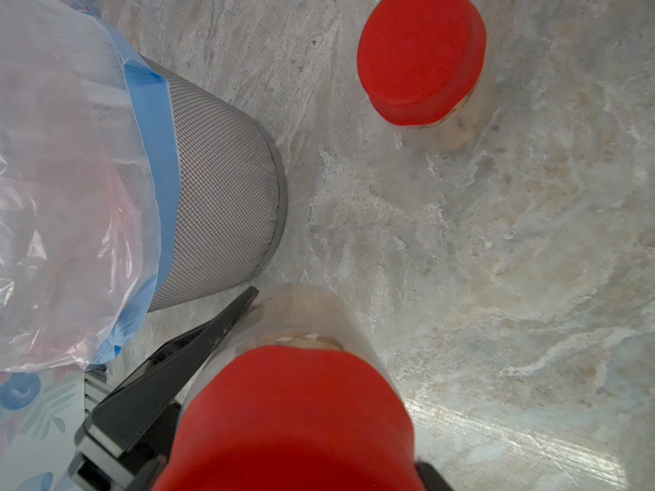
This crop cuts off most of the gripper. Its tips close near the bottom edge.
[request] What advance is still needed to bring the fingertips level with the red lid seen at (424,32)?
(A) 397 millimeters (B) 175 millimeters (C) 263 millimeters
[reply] B
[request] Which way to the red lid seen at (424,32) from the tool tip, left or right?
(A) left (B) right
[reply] B
